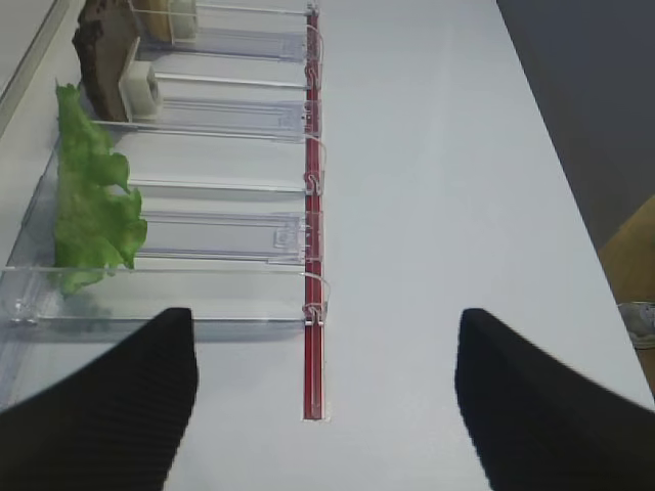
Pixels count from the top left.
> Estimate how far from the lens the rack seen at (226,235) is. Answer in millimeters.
337 millimeters
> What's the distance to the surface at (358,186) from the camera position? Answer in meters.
0.375 meters
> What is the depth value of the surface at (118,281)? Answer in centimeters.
30.9 centimeters
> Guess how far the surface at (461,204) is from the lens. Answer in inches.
14.7 inches
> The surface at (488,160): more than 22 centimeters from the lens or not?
yes
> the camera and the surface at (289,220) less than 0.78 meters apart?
yes
